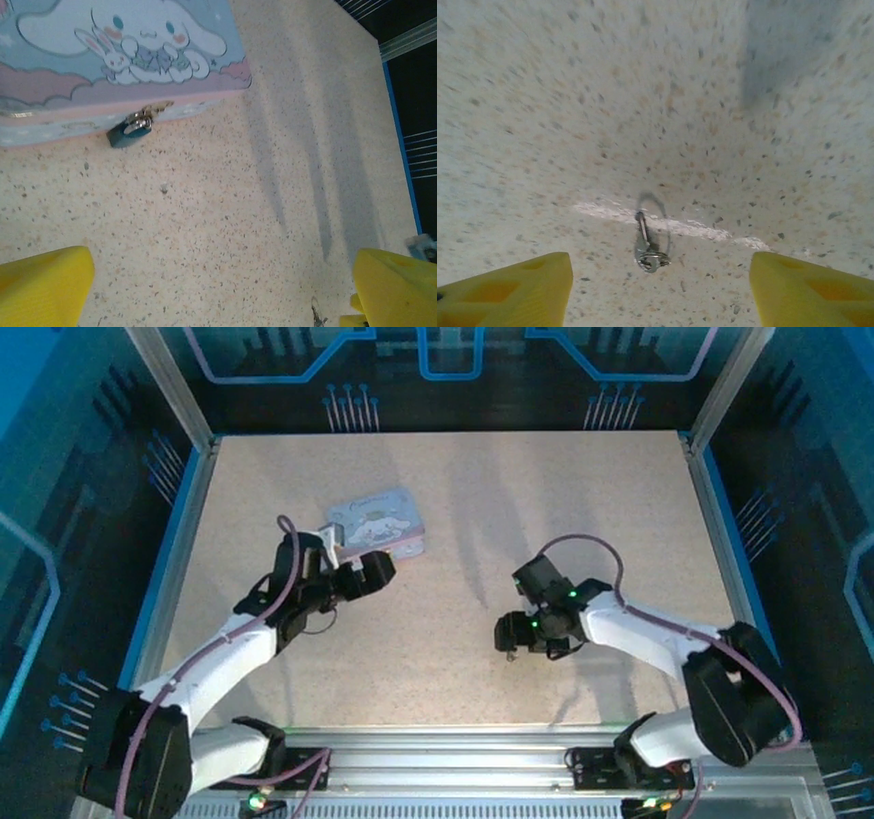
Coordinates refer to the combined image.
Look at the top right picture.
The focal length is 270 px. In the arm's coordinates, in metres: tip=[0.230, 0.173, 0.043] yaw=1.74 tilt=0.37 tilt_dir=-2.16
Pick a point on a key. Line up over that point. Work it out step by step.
Key: at (645, 242)
Where the gripper would land: (678, 227)
Gap right in the picture ≈ -0.016 m
Gap up in the picture ≈ -0.009 m
Picture right, in the arm's axes = (cos(yaw), sin(yaw)) = (cos(1.74), sin(1.74)) = (-0.168, 0.986)
Picture up, in the arm's axes = (-sin(yaw), cos(yaw)) = (-0.986, -0.168)
Move = gap right × picture right + gap up × picture up = -0.016 × (-0.168, 0.986) + (-0.009) × (-0.986, -0.168) = (0.012, -0.014) m
New position = tip + move = (0.230, 0.173) + (0.012, -0.014) = (0.242, 0.159) m
Length of the move = √(0.012² + (-0.014)²) = 0.018 m
Lined up before moving (within 0.02 m)? 0.018 < 0.02, so yes
